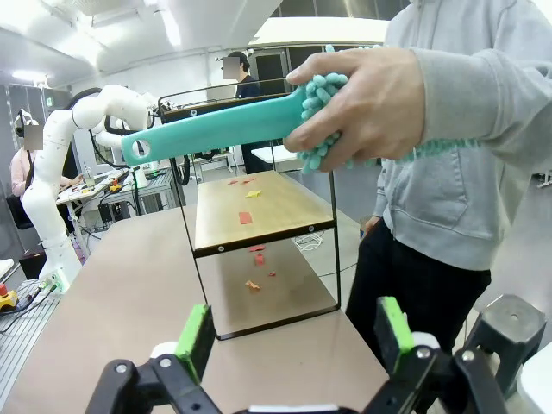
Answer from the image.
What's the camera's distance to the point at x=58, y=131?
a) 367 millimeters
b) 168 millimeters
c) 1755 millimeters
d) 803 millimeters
d)
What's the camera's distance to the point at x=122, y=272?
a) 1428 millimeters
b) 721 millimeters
b)
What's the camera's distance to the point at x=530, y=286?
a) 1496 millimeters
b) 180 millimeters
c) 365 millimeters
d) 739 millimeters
a)
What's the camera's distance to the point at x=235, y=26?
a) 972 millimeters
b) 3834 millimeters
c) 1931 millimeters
b)
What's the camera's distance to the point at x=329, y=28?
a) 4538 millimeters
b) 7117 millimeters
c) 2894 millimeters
a)
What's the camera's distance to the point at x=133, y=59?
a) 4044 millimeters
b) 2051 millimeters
a)
